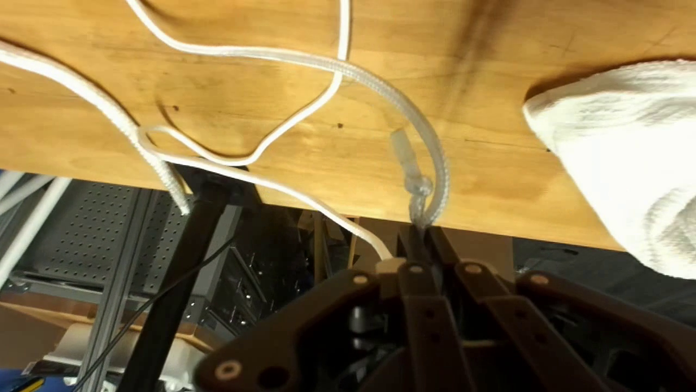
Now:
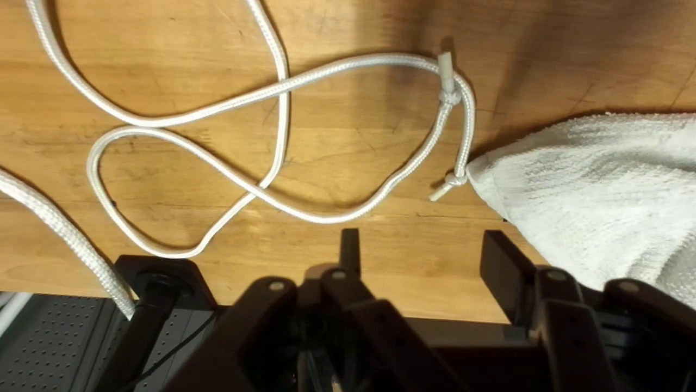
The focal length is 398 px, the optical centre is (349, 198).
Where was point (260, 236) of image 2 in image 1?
[312, 147]
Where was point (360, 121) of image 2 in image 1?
[428, 48]
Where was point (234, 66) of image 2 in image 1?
out of view
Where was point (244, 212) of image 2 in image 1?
[300, 125]
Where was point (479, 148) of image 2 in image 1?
[540, 83]
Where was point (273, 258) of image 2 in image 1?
[321, 168]
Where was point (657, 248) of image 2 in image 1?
[688, 186]
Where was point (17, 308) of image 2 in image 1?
[60, 190]
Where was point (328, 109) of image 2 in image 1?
[398, 34]
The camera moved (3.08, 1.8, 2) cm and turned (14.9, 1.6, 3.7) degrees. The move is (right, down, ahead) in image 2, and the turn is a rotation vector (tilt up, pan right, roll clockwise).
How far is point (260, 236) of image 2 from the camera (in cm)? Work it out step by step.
Same point in image 1: (312, 147)
Lens distortion: small
With the camera's turn undone = (312, 147) rotated by (-14.9, -1.6, -3.7) degrees = (301, 254)
Parallax in x = 301 - 260 = 41 px
Pixels from centre = 301 - 349 = -48 px
Depth = (focal length * move right - pixels from centre * move ahead) / parallax = (398 * 3.08 - (-48) * 2) / 41 = (1225.84 - (-96)) / 41 = 1321.84 / 41 = 32.2 cm
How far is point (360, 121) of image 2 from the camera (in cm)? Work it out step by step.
Same point in image 1: (428, 48)
Lens distortion: small
With the camera's turn undone = (428, 48) rotated by (-14.9, -1.6, -3.7) degrees = (406, 154)
Parallax in x = 406 - 360 = 46 px
Pixels from centre = 406 - 349 = 57 px
Depth = (focal length * move right - pixels from centre * move ahead) / parallax = (398 * 3.08 - 57 * 2) / 46 = (1225.84 - 114) / 46 = 1111.84 / 46 = 24.2 cm
